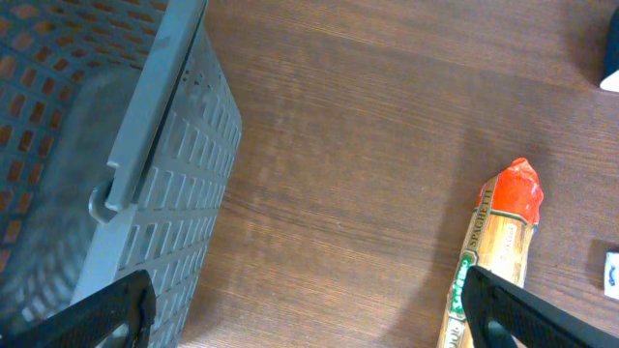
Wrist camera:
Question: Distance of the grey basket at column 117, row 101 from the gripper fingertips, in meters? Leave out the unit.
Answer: 0.439

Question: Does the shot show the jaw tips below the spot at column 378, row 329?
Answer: no

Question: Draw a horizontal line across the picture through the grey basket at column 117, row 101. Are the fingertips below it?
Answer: yes

